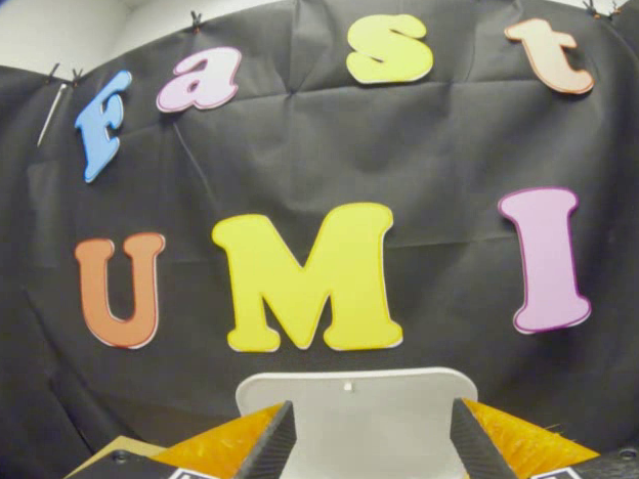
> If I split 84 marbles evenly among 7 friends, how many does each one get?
Each friend gets 12 marbles.
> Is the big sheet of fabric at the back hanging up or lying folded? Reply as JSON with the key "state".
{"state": "hanging up"}
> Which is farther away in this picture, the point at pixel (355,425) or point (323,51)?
Point (323,51)
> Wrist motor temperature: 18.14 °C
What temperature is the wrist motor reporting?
The wrist motor is reporting 18.14 °C.
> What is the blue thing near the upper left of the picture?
It is a blue cut-out letter F.
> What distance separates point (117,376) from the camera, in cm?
~64.5 cm
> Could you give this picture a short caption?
Colourful letters spelling "Fast UMI"
